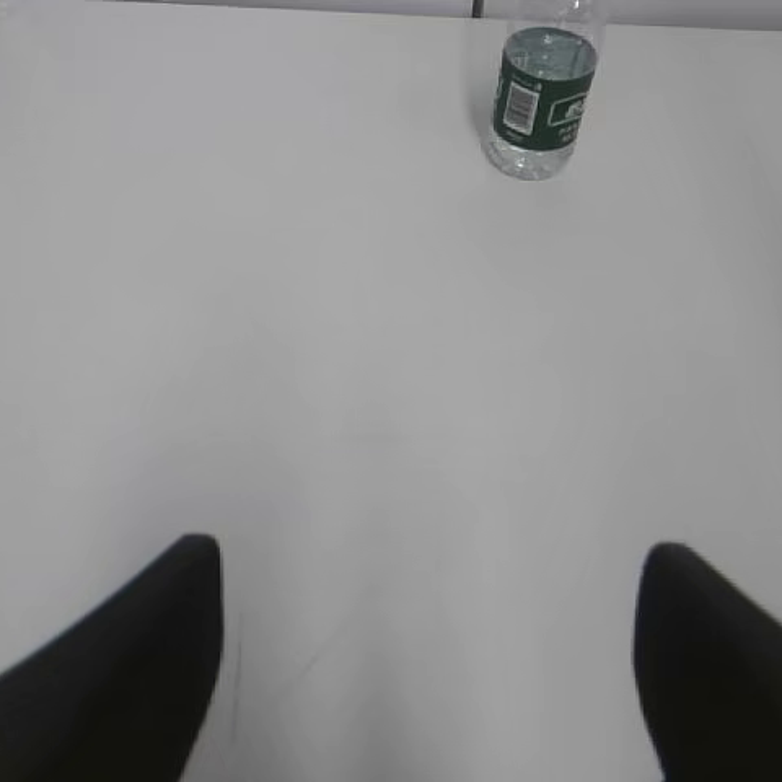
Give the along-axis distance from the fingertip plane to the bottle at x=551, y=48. Roughly 41.7 cm.
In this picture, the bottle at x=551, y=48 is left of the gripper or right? Right.
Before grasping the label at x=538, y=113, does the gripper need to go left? no
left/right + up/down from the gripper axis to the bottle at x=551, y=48 It's 7.1 cm to the right and 7.7 cm up.
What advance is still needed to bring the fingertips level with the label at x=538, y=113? That'd be 43.2 cm.
